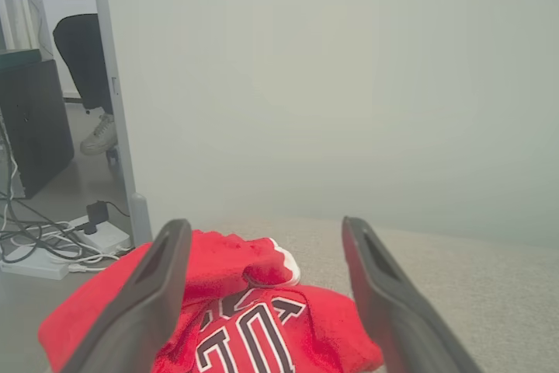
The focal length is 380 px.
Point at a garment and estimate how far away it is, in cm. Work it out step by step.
Location: (77, 29)
Opposite edges: (74, 16), (88, 109)
Span in pixels = √((88 - 74)² + (109 - 16)²) = 94 px
Real span ≈ 34.7 cm
Depth = focal length × real span / span in pixels = 380 × 34.7 / 94 = 140.3 cm
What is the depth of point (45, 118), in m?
1.611
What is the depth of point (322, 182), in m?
0.774
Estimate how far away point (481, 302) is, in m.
0.348
